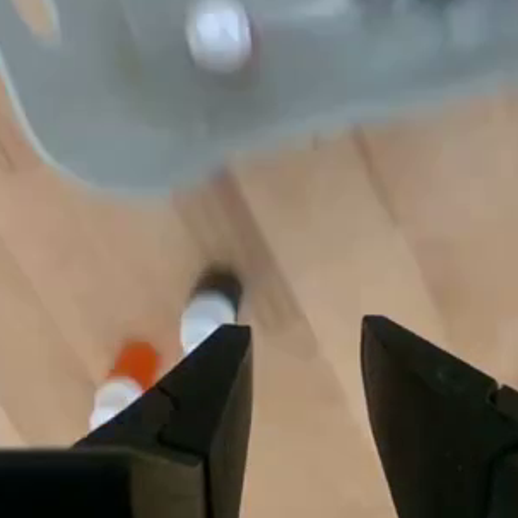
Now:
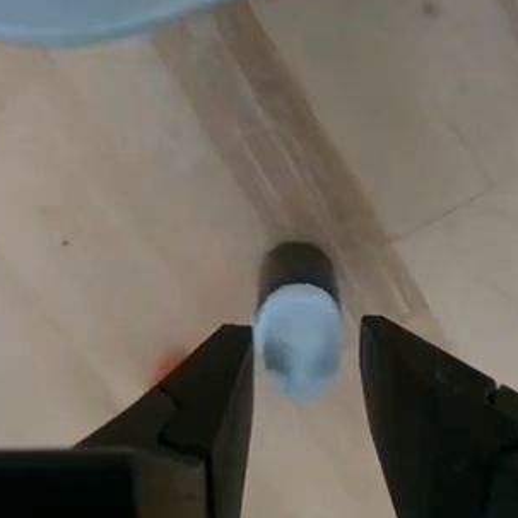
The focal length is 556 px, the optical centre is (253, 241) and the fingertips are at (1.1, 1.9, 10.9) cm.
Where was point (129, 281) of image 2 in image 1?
[103, 289]
